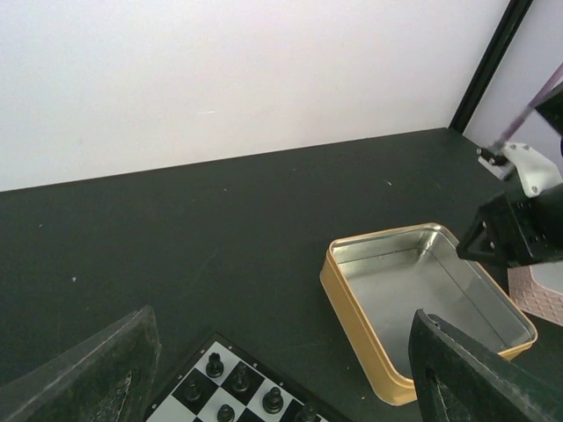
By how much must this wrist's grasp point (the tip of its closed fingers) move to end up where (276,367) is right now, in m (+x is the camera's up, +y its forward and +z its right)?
(-0.129, 0.266, -0.007)

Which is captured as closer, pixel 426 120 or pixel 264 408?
pixel 264 408

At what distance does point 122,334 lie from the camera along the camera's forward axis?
7.7cm

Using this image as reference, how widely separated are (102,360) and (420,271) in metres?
0.47

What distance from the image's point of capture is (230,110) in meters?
0.60

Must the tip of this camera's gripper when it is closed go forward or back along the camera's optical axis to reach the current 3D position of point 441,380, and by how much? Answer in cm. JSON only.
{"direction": "back", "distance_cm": 1.8}

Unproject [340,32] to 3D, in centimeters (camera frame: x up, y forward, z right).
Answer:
(31.3, 59.0, 10.1)

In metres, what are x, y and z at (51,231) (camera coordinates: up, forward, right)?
(-0.025, 0.460, -0.312)

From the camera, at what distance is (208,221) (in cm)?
50.8

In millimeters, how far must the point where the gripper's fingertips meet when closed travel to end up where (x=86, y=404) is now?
49

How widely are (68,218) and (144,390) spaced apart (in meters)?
0.48

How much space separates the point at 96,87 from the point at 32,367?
1.202ft

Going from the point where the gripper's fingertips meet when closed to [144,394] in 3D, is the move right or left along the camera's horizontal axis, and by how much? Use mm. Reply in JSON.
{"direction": "left", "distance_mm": 36}

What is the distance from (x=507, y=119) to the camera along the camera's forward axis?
2.544 ft

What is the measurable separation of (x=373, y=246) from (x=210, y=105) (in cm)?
35.4

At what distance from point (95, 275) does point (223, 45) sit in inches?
14.83

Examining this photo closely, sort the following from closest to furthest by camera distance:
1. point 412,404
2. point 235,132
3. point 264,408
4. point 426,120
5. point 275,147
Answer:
point 264,408 → point 412,404 → point 235,132 → point 275,147 → point 426,120

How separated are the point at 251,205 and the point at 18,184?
1.195 feet

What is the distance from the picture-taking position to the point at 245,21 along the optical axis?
51.4cm

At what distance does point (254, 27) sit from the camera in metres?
0.53

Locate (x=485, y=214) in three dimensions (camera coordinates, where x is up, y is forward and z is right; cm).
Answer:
(-0.1, 33.2, 19.7)

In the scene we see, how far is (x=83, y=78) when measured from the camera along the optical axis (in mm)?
475

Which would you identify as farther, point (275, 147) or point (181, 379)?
point (275, 147)

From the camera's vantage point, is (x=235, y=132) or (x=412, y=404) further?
(x=235, y=132)

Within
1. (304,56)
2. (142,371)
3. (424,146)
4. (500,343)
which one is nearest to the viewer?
(142,371)

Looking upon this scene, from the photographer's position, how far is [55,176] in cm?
54.9

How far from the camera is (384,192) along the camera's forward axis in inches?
24.13
